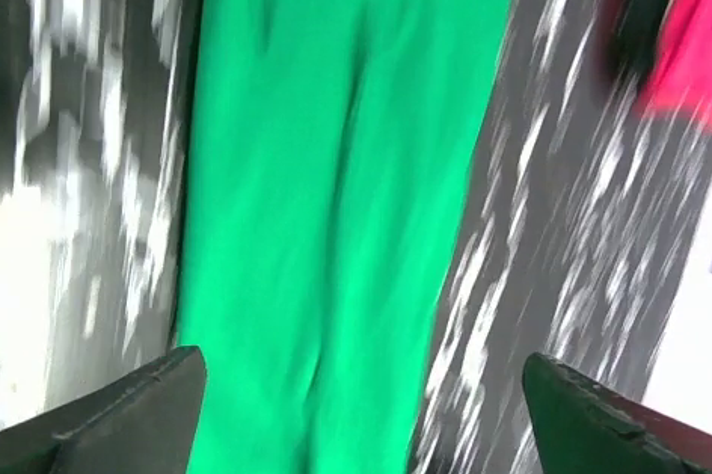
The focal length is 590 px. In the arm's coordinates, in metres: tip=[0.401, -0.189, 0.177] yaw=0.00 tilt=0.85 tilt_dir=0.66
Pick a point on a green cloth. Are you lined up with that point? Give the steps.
Green cloth: pixel (355, 33)
Spot straight below the gripper: (124, 226)
Offset right in the image: about 0.123 m
Offset up in the image: about 0.081 m
Image right, in the arm's axes = (cos(yaw), sin(yaw)) = (cos(0.00), sin(0.00)) = (1.000, 0.000)
Image up, in the arm's axes = (-sin(yaw), cos(yaw)) = (0.000, 1.000)
Move = offset right * image right + offset up * image up = 0.123 * (1.000, 0.000) + 0.081 * (0.000, 1.000) = (0.123, 0.081) m
Goal = tip + move = (0.401, -0.189) + (0.123, 0.081) = (0.524, -0.108) m
Length of the move = sqrt(0.123^2 + 0.081^2) = 0.147 m
Lined up (within 0.02 m)? 0.147 >= 0.02, so no
